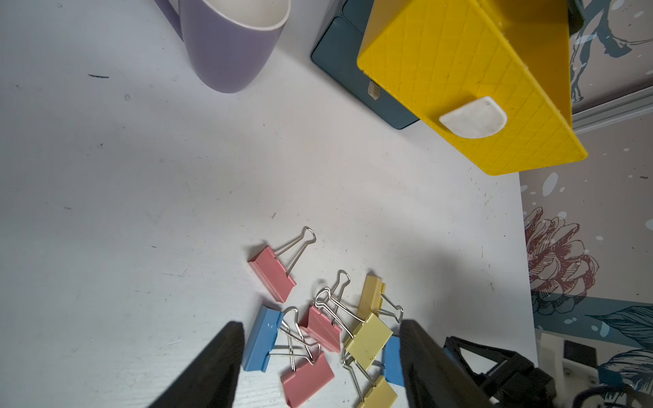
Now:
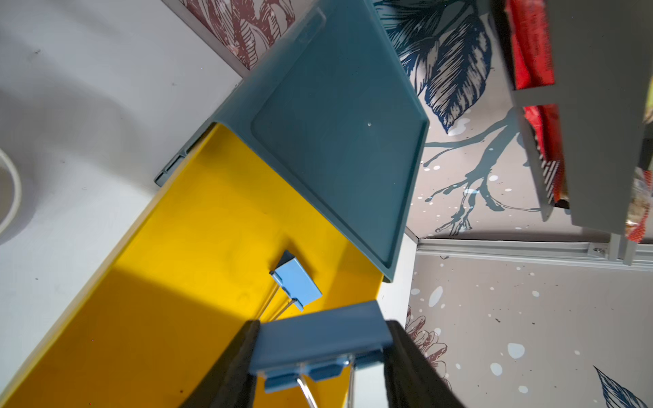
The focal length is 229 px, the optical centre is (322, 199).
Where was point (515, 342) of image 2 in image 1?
out of view
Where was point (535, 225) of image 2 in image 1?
out of view
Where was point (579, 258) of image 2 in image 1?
out of view
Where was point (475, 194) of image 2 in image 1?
[591, 41]
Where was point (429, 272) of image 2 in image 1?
hidden
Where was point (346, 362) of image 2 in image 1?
moved
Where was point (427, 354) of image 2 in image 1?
[553, 240]
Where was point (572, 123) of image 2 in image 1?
out of view
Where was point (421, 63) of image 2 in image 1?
out of view
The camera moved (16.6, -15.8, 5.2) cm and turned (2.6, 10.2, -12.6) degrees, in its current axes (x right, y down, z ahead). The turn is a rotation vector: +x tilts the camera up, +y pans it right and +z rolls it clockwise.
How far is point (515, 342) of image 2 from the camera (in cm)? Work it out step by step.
In image 1: out of view, so can't triangulate
Depth by eye ≈ 53.8 cm
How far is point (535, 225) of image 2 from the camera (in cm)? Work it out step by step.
In image 1: out of view, so can't triangulate
Depth by eye ≈ 56.9 cm
